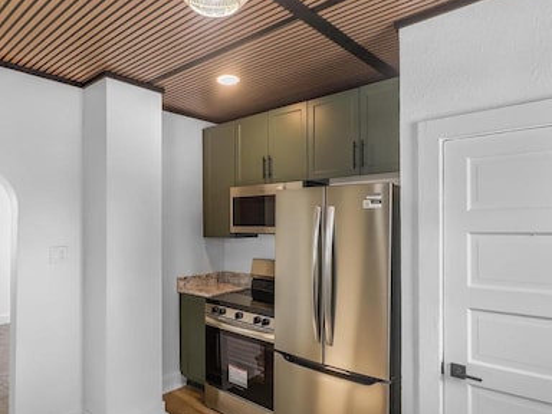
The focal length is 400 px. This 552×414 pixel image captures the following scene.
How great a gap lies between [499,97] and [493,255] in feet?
2.36

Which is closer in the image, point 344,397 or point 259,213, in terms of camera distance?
point 344,397

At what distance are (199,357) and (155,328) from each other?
551mm

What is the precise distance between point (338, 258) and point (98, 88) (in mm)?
2104

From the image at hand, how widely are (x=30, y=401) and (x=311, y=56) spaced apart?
2.99 m

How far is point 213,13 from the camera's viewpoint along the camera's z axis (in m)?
1.50

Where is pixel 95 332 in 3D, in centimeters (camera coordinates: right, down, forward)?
(-134, 94, 280)

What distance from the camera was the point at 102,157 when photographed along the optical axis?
2818 mm

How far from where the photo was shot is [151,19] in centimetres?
212

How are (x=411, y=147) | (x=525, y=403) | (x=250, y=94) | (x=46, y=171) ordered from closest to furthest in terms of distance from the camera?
1. (x=525, y=403)
2. (x=411, y=147)
3. (x=46, y=171)
4. (x=250, y=94)

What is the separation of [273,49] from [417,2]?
816mm

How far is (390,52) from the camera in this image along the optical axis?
260 centimetres

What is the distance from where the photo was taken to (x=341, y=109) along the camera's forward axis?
2949mm

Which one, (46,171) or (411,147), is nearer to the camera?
(411,147)

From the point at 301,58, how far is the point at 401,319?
170 centimetres

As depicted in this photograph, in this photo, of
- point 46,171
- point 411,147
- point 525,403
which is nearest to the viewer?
point 525,403

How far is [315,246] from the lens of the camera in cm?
248

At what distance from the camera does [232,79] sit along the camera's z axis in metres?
2.97

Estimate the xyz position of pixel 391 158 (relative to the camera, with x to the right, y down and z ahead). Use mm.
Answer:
(736, -301, 2713)

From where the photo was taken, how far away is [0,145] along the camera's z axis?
256cm

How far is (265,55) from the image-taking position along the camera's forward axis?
101 inches

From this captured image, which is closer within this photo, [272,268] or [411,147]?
[411,147]

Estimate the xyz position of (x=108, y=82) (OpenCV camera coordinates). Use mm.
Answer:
(-1207, -879, 2832)
